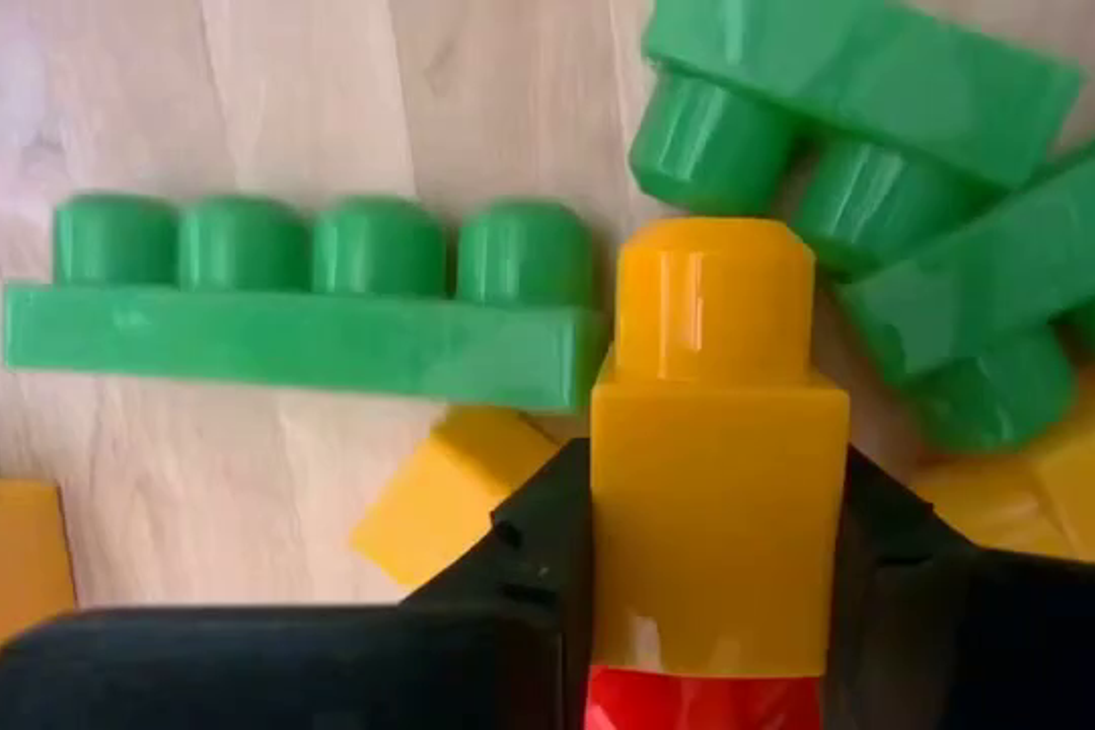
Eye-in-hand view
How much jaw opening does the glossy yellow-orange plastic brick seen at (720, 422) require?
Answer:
3.0 centimeters
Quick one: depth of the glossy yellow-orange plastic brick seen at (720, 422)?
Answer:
7.8 centimeters
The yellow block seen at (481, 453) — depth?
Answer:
12.4 centimeters
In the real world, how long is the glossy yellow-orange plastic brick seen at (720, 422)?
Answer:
5.8 centimeters
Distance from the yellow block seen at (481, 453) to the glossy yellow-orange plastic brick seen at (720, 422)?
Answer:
6.0 centimeters
